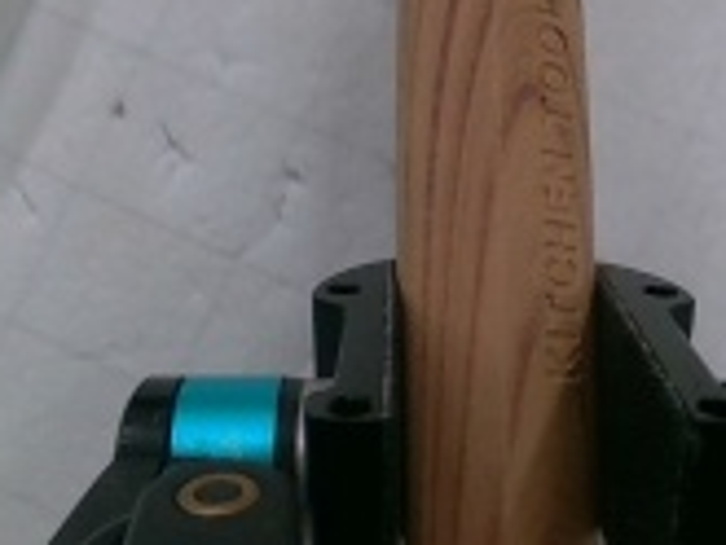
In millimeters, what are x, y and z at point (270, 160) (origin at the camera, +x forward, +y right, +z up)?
(126, -12, 15)

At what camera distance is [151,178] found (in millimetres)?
127

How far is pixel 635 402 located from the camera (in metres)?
0.079

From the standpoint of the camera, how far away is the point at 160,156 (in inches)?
5.01

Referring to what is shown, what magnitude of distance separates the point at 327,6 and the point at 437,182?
5.2 centimetres

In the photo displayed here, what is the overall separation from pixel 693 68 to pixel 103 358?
86 mm

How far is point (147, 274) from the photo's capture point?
12.5cm

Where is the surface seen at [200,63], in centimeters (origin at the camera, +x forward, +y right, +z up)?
(12.9, -2.2, 2.8)

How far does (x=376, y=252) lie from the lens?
0.123 m

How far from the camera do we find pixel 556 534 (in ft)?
0.273

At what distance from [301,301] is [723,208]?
0.183 feet

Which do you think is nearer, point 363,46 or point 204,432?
point 204,432

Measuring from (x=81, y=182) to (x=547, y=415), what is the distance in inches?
2.90

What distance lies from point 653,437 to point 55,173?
8.7 centimetres

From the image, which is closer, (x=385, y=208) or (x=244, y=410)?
(x=244, y=410)

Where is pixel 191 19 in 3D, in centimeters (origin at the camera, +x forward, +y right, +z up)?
(13.0, -2.3, 3.4)

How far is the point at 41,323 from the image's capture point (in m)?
0.125

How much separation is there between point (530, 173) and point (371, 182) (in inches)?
1.63

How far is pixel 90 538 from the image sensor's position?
0.070m

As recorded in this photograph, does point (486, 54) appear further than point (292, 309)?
No

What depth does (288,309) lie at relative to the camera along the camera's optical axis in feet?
0.404
